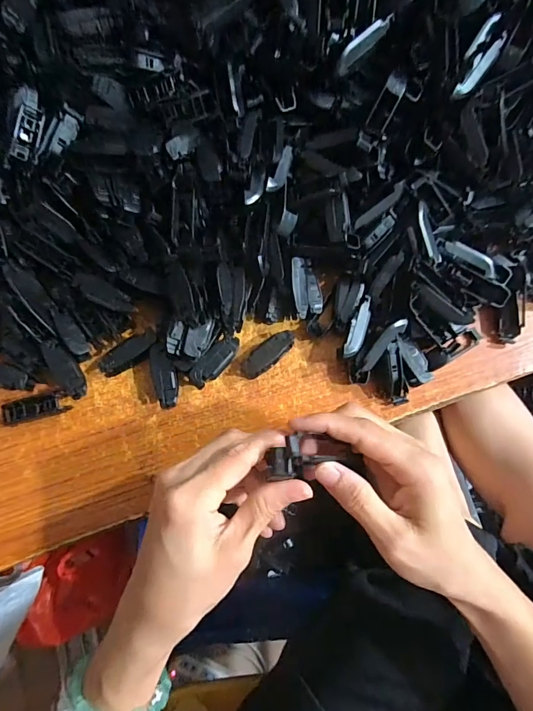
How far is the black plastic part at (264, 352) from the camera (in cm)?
32.3
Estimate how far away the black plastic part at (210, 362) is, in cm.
31.9
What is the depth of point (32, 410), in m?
0.29
